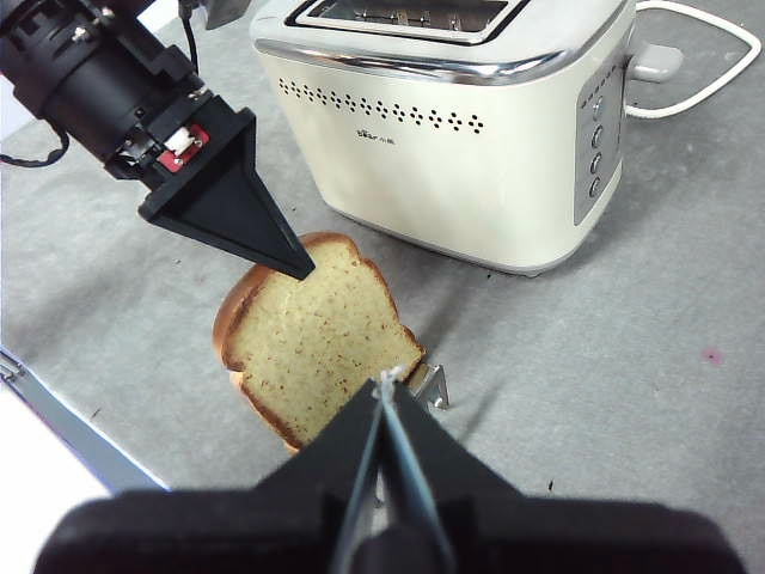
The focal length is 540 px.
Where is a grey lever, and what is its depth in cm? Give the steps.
Location: (654, 65)
Edges: (652, 81), (657, 46)
Apparent size = √((657 − 652)² + (81 − 46)²) = 35 px
Real size ≈ 2.2 cm
Depth = focal length × real size / apparent size = 540 × 2.2 / 35 = 33.9 cm
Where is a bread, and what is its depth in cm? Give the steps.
Location: (301, 343)
Edges: (237, 384), (385, 284)
Apparent size = √((385 − 237)² + (384 − 284)²) = 179 px
Real size ≈ 10.1 cm
Depth = focal length × real size / apparent size = 540 × 10.1 / 179 = 30.5 cm
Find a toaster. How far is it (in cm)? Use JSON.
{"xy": [458, 124], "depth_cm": 31.2}
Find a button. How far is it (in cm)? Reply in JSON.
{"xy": [599, 107], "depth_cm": 32.3}
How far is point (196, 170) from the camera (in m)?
0.247
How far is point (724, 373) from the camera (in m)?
0.332
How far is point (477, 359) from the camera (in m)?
0.379
